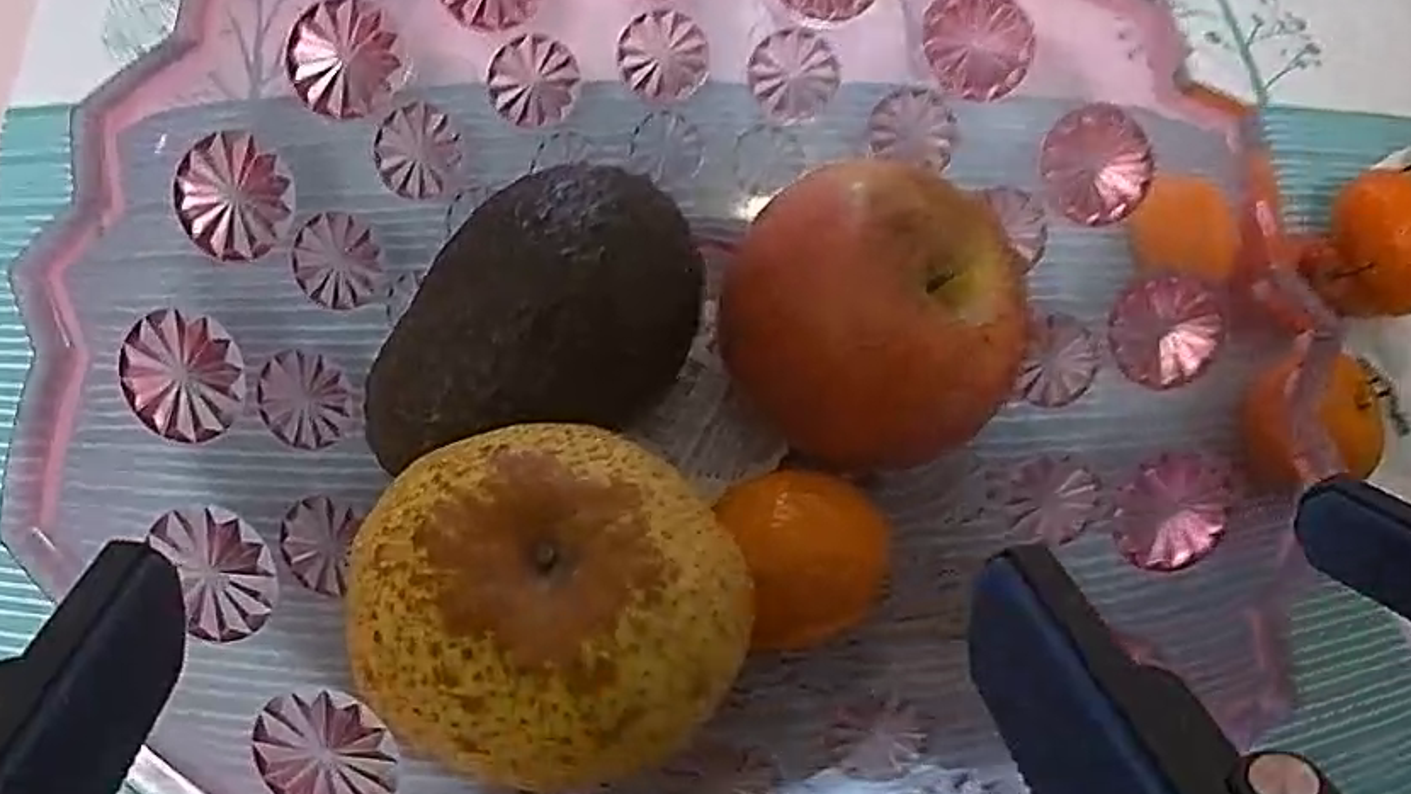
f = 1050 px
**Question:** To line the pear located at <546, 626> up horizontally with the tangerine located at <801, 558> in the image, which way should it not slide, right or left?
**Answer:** Left.

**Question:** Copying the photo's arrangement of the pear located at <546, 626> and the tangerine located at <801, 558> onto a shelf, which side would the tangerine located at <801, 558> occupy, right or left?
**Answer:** Right.

